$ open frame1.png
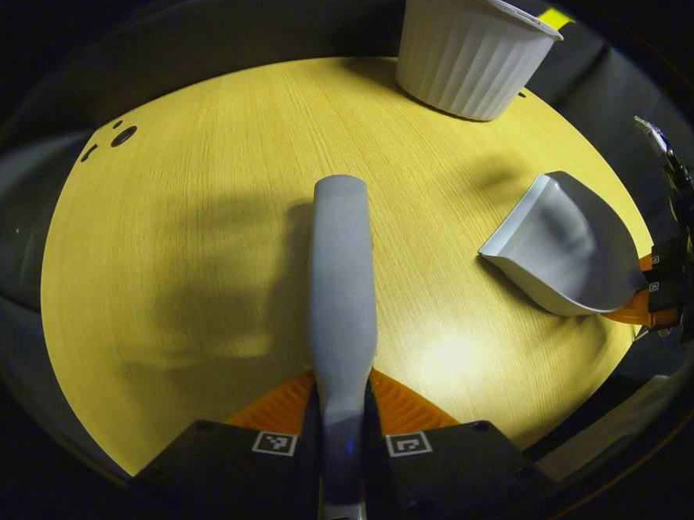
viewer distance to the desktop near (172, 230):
18 centimeters
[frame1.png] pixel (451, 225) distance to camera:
20 centimeters
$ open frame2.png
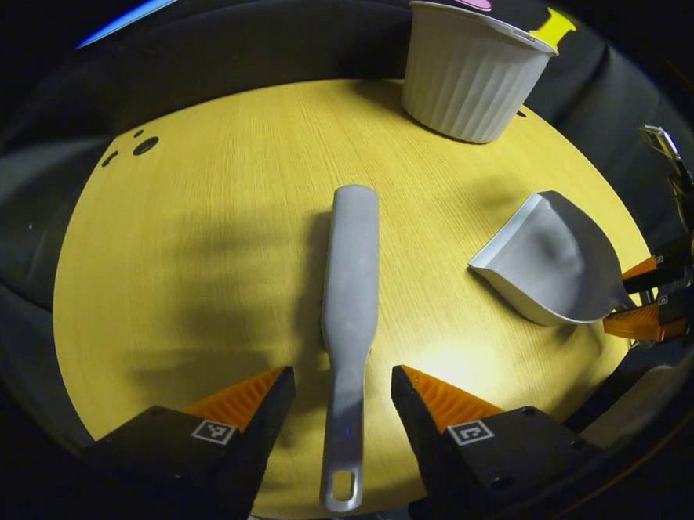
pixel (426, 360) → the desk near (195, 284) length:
20 centimeters
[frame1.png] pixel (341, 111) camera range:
24 centimeters
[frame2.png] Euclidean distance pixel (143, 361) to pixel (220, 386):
8 centimeters
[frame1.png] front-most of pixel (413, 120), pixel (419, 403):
pixel (419, 403)
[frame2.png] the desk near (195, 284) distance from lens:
19 centimeters
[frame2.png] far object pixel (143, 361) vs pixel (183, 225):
pixel (183, 225)
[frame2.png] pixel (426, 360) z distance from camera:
18 centimeters
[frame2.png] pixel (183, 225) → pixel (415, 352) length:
25 centimeters
